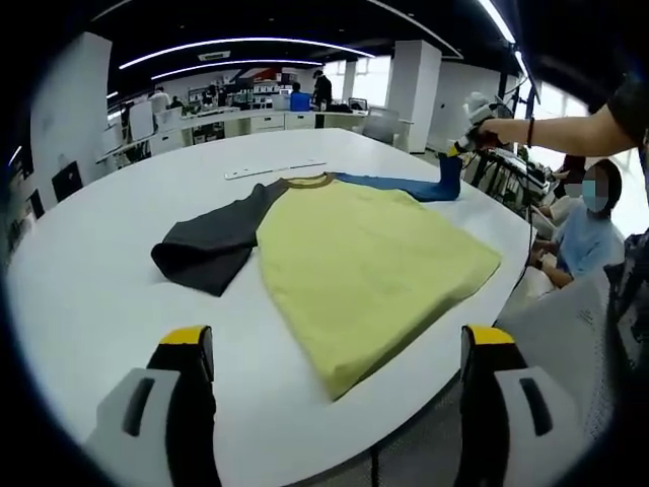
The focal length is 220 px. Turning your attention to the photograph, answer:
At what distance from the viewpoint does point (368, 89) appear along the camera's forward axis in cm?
488.1

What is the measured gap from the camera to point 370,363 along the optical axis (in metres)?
0.168

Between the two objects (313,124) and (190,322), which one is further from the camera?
(313,124)

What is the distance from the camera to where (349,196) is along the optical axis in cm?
43.4

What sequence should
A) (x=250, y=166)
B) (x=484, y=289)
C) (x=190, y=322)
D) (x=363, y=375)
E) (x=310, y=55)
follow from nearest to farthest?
(x=363, y=375) < (x=190, y=322) < (x=484, y=289) < (x=250, y=166) < (x=310, y=55)

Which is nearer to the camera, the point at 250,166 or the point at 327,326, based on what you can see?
the point at 327,326

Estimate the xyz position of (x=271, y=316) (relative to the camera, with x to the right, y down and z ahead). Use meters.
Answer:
(-0.067, 0.083, 0.211)

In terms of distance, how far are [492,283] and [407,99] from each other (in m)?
4.593

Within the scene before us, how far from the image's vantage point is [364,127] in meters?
2.702

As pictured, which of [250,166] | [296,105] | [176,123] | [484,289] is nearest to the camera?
[484,289]

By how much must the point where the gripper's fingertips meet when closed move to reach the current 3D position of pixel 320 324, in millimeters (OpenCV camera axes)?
(-10, 36, 80)

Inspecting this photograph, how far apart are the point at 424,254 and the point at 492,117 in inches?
14.91

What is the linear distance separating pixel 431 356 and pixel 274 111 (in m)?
2.892

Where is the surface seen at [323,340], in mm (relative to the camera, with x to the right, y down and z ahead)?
(-9, 98, 189)

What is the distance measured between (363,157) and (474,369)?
2.376 ft

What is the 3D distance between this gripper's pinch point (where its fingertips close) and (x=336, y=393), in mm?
87

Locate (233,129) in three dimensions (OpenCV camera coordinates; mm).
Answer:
(-2204, -2400, 3907)

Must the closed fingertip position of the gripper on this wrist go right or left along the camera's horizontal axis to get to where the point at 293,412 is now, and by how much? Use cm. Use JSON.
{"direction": "left", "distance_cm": 3.1}

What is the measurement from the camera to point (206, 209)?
36.5 centimetres

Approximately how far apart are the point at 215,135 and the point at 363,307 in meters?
5.066

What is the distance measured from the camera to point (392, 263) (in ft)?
0.934

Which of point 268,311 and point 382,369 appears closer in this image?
point 382,369

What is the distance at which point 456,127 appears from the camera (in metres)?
3.929

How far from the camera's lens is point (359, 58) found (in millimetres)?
4694

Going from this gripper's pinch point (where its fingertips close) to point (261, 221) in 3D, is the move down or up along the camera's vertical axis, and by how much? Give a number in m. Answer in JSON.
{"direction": "up", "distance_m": 0.078}

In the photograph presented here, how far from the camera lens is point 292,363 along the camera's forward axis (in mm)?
172

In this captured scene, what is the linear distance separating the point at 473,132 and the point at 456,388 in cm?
50.3
